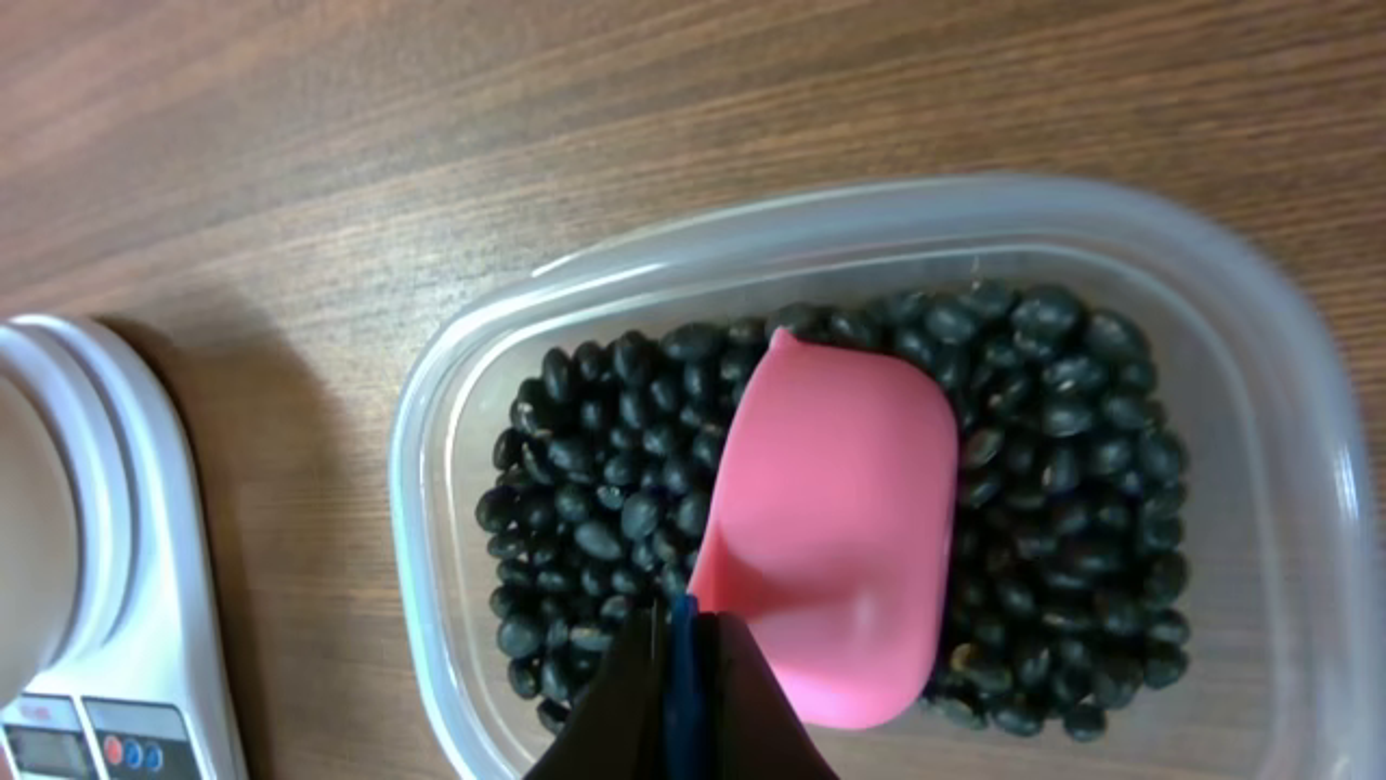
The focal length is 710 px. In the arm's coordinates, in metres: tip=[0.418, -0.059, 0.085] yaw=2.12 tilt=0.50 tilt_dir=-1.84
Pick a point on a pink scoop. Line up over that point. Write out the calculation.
Pink scoop: at (830, 527)
Spot straight below the gripper: (737, 585)
Error right in the picture: about 0.014 m
Error up in the picture: about 0.009 m
Picture right, in the arm's axes = (cos(yaw), sin(yaw)) = (cos(2.12), sin(2.12)) = (-0.522, 0.853)
Picture up, in the arm's axes = (-sin(yaw), cos(yaw)) = (-0.853, -0.522)
Move = error right * picture right + error up * picture up = 0.014 * (-0.522, 0.853) + 0.009 * (-0.853, -0.522) = (-0.015, 0.007) m
Target = tip + move = (0.418, -0.059) + (-0.015, 0.007) = (0.403, -0.052) m
Distance to move = sqrt((-0.015)^2 + 0.007^2) = 0.017 m
Already lined up (within 0.02 m)? 0.017 < 0.02, so yes
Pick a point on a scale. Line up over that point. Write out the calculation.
Scale: at (122, 716)
Spot straight below the gripper: (737, 585)
Error right in the picture: about -0.279 m
Error up in the picture: about -0.114 m
Picture right, in the arm's axes = (cos(yaw), sin(yaw)) = (cos(2.12), sin(2.12)) = (-0.522, 0.853)
Picture up, in the arm's axes = (-sin(yaw), cos(yaw)) = (-0.853, -0.522)
Move = error right * picture right + error up * picture up = -0.279 * (-0.522, 0.853) + (-0.114) * (-0.853, -0.522) = (0.243, -0.178) m
Target = tip + move = (0.418, -0.059) + (0.243, -0.178) = (0.661, -0.237) m
Distance to move = sqrt(0.243^2 + (-0.178)^2) = 0.301 m
Already lined up (within 0.02 m)? 0.301 >= 0.02, so no
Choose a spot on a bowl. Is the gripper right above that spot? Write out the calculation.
Bowl: at (1267, 716)
Spot straight below the gripper: (737, 585)
Error right in the picture: about 0.101 m
Error up in the picture: about -0.041 m
Picture right, in the arm's axes = (cos(yaw), sin(yaw)) = (cos(2.12), sin(2.12)) = (-0.522, 0.853)
Picture up, in the arm's axes = (-sin(yaw), cos(yaw)) = (-0.853, -0.522)
Move = error right * picture right + error up * picture up = 0.101 * (-0.522, 0.853) + (-0.041) * (-0.853, -0.522) = (-0.018, 0.108) m
Target = tip + move = (0.418, -0.059) + (-0.018, 0.108) = (0.400, 0.049) m
Distance to move = sqrt((-0.018)^2 + 0.108^2) = 0.109 m
Lined up (within 0.02 m)? 0.109 >= 0.02, so no
